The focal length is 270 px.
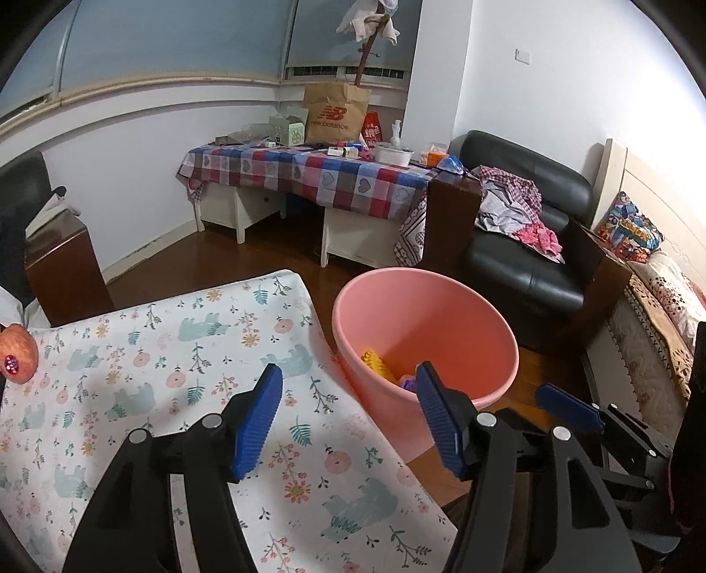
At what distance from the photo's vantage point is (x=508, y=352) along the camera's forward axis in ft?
0.92

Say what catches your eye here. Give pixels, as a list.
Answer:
- purple scrap (408, 382)

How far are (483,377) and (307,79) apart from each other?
2.09 meters

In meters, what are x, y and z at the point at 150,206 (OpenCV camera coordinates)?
(-1.078, -0.503, 1.107)

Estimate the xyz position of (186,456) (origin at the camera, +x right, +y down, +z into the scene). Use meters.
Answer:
(-0.046, 0.044, 0.056)

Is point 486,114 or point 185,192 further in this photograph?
point 185,192

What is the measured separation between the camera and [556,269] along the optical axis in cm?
86.2

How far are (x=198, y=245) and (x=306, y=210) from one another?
0.73m

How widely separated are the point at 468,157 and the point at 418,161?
0.862 feet

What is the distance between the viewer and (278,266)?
1280 mm

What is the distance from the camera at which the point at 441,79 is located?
1.03 metres

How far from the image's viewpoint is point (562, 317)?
0.83 metres

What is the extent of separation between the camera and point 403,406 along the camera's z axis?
22.2 cm

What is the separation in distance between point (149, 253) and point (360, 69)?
1586 millimetres

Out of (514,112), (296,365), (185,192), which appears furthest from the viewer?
(185,192)

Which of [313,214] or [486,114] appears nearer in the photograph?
[486,114]

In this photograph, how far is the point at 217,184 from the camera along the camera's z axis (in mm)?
1246

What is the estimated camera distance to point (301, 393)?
0.819 feet
